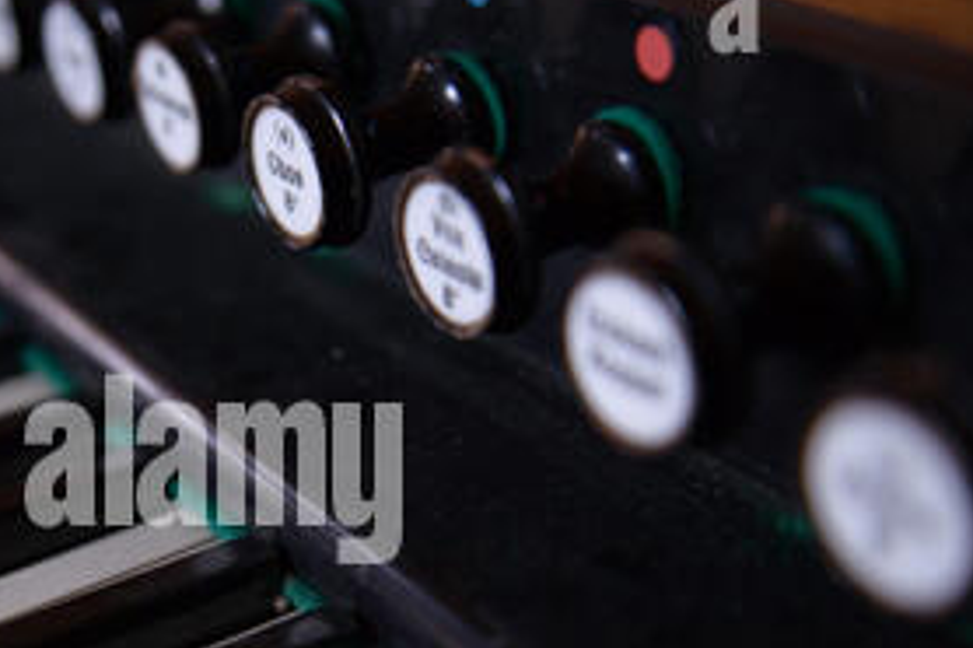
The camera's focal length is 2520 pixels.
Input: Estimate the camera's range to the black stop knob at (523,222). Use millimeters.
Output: Its depth is about 311 mm.
